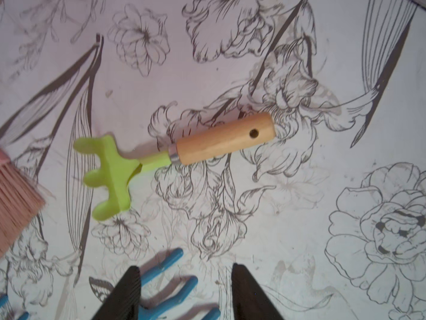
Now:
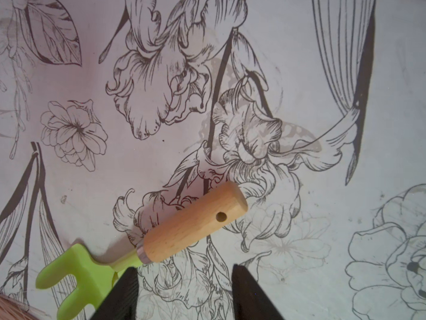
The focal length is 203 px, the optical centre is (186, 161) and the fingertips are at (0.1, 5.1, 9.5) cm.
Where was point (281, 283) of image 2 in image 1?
[275, 215]
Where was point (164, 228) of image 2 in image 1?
[197, 136]
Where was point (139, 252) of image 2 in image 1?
[170, 149]
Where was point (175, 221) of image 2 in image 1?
[211, 131]
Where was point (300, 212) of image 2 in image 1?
[309, 160]
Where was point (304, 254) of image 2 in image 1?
[302, 195]
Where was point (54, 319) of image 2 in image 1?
[58, 202]
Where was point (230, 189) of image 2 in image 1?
[267, 115]
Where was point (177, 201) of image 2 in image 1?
[211, 123]
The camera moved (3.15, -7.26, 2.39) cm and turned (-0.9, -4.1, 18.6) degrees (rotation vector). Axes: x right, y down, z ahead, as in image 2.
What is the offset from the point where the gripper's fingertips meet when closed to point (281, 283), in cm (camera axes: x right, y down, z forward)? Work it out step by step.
Same point in image 1: (275, 215)
Lens distortion: small
Corrected for the turn = (275, 215) rotated by (0.9, 4.1, -18.6) degrees = (305, 179)
Disparity in y = 179 - 283 = -104 px
Pixels from centre = 179 - 161 = 18 px
Depth = (focal length * move down - pixels from centre * move ahead) / disparity = (203 * (-7.26) - 18 * 2.39) / (-104) = (-1473.78 - 43.02) / (-104) = -1516.8 / (-104) = 14.6 cm
Right of the camera ≈ 6.8 cm
Down from the camera ≈ 8.2 cm
Offset = (right, down, depth) - fingertips = (6.8, 8.2, 14.6) - (0.1, 5.1, 9.5) = (6.7, 3.1, 5.1) cm
Is that point where the fingertips would close? no
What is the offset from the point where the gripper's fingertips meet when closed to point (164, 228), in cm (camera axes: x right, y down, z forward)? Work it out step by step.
Same point in image 1: (197, 136)
Lens distortion: small
Corrected for the turn = (197, 136) rotated by (0.9, 4.1, -18.6) degrees = (202, 128)
Disparity in y = 128 - 228 = -100 px
Pixels from centre = 128 - 161 = -33 px
Depth = (focal length * move down - pixels from centre * move ahead) / disparity = (203 * (-7.26) - (-33) * 2.39) / (-100) = (-1473.78 - (-78.87)) / (-100) = -1394.91 / (-100) = 13.9 cm
Right of the camera ≈ -1.5 cm
Down from the camera ≈ 4.2 cm
Offset = (right, down, depth) - fingertips = (-1.5, 4.2, 13.9) - (0.1, 5.1, 9.5) = (-1.6, -0.9, 4.4) cm
Is that point where the fingertips would close? no
